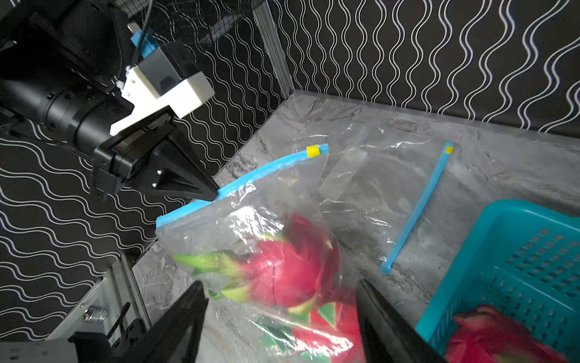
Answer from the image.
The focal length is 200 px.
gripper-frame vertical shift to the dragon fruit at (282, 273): 10 centimeters down.
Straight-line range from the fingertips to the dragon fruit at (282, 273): 14 centimeters.
